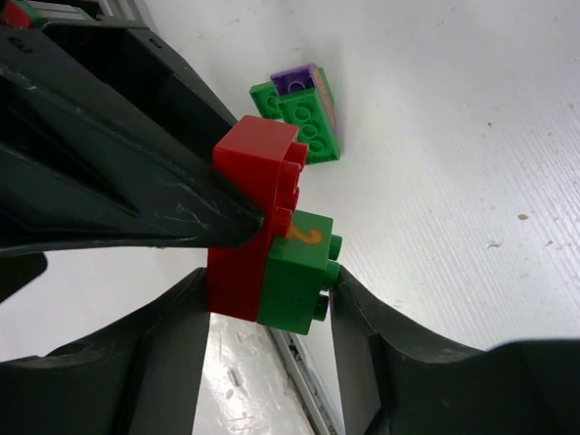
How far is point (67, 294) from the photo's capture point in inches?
19.22

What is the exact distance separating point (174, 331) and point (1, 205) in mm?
73

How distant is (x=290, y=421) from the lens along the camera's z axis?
372mm

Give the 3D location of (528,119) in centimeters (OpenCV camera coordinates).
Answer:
(16.5, -6.8, 26.8)

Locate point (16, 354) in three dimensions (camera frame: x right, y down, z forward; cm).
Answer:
(-40.5, 20.2, 55.5)

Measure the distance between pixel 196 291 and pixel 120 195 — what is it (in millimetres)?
36

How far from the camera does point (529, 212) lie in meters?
0.274

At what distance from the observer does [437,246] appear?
0.991ft

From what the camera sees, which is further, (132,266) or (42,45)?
(132,266)

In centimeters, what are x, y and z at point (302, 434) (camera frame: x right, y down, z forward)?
(1.2, 21.0, 36.8)

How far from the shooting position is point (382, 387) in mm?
64

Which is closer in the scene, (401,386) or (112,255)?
(401,386)

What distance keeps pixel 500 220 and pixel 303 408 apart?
24.4cm

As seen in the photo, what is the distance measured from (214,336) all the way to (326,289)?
0.985 ft

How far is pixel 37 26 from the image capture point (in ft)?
0.338

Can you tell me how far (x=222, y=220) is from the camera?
107mm

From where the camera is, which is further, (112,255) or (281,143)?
(112,255)

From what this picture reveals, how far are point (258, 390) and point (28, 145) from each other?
0.345 meters

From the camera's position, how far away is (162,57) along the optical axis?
139 mm

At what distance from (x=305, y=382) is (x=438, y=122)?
0.846ft

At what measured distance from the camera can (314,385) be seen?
1.183 feet

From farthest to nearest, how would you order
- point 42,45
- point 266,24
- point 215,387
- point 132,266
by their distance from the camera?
1. point 132,266
2. point 215,387
3. point 266,24
4. point 42,45

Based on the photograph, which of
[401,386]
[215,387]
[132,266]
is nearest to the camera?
[401,386]
